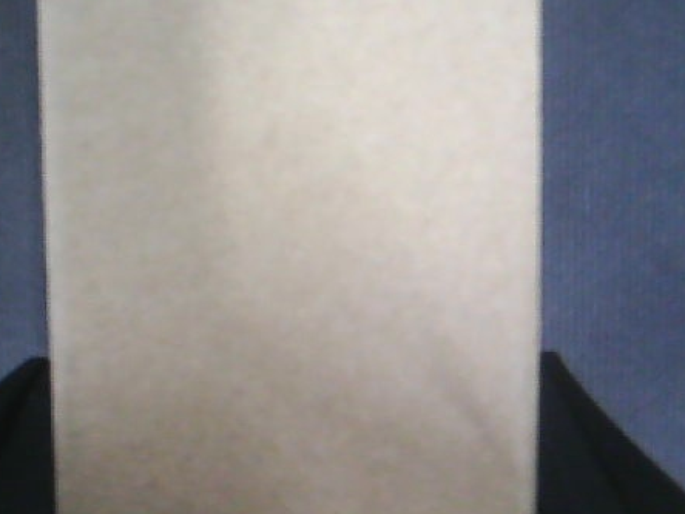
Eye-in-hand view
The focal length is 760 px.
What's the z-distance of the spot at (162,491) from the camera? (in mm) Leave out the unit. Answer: 83
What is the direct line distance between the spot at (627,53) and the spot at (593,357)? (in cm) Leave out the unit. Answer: 9.9
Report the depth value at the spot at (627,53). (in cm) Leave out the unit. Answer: 25.1
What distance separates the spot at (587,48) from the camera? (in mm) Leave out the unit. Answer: 249
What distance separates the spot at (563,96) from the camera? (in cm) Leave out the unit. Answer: 25.1
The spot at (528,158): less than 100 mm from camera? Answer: yes
